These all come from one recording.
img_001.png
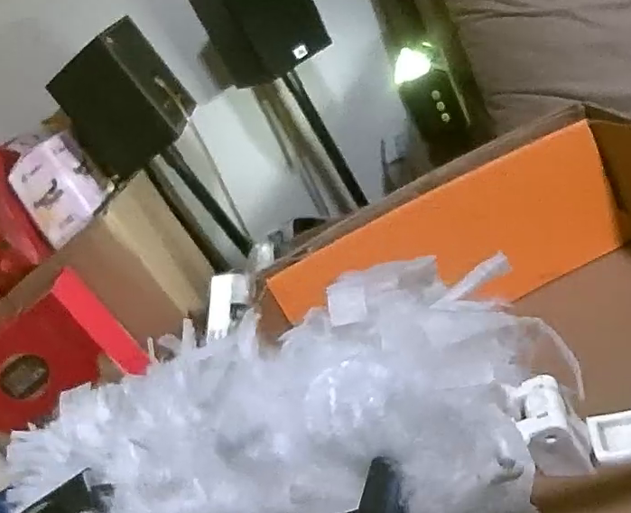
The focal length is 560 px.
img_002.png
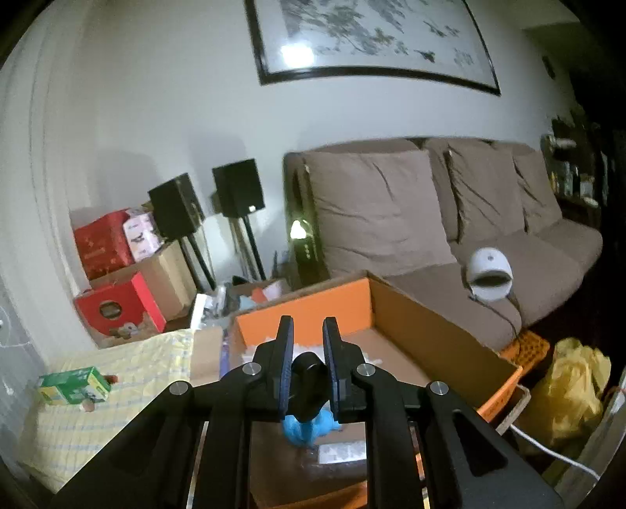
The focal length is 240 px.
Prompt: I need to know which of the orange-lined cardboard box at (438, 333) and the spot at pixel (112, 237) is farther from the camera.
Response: the spot at pixel (112, 237)

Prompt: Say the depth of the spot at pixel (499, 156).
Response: 35.0 in

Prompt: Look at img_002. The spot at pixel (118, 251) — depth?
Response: 26.8 in

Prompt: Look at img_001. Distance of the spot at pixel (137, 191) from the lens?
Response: 37.2 in

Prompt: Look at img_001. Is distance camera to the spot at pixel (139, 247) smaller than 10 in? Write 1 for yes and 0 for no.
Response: 0

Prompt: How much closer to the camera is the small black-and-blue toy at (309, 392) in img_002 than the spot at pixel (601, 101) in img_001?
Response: 22.7 in

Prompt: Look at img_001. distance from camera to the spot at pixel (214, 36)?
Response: 36.5 in

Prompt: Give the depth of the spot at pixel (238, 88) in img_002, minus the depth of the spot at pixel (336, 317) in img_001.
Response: 30.4 in

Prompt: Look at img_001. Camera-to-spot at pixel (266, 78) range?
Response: 35.7 in

